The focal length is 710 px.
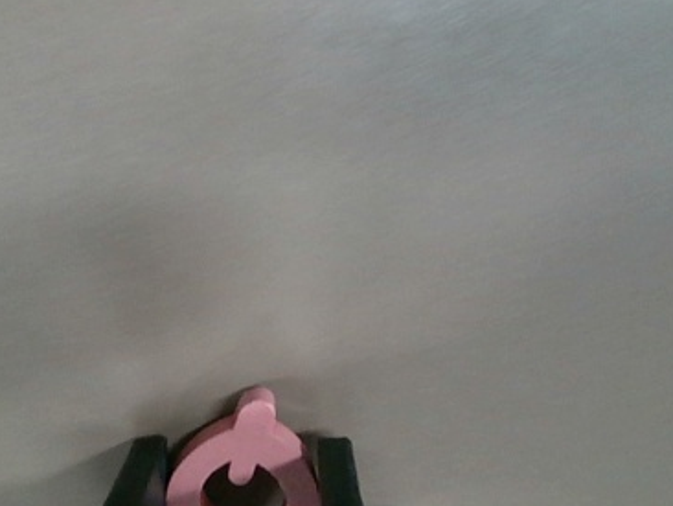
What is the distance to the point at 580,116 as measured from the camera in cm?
16.6

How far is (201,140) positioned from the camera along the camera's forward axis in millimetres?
148

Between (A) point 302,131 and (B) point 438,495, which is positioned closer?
(A) point 302,131

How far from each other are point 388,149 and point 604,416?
0.281 ft

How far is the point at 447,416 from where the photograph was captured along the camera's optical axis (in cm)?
17.1

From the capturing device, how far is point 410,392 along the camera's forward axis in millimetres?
168

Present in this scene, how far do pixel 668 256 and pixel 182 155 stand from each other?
0.118 meters

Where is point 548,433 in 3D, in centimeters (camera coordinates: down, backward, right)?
(4.3, -17.8, 5.1)

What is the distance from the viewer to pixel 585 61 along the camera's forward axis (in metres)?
0.164

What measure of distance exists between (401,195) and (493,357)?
4.5 cm

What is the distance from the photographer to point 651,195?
0.569ft

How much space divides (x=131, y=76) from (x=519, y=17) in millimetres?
86

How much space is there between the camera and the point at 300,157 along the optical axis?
0.153 metres

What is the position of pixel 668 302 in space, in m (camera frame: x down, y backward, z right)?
(0.012, -0.179, 0.080)

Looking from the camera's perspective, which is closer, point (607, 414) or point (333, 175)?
point (333, 175)

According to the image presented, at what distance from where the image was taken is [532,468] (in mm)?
179

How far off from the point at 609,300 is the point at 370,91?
77 millimetres

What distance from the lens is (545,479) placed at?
0.180 meters

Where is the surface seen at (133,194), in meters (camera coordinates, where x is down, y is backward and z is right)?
(-0.012, -0.147, -0.043)

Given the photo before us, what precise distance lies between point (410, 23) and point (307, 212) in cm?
4.7

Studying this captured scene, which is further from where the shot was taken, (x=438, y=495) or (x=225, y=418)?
(x=438, y=495)
